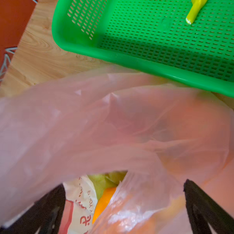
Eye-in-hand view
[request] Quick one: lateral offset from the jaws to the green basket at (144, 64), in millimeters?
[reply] right 28 mm
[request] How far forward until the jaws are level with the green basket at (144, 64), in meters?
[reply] 0.117 m
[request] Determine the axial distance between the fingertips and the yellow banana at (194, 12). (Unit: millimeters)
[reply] 222 mm
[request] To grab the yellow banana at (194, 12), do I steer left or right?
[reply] right
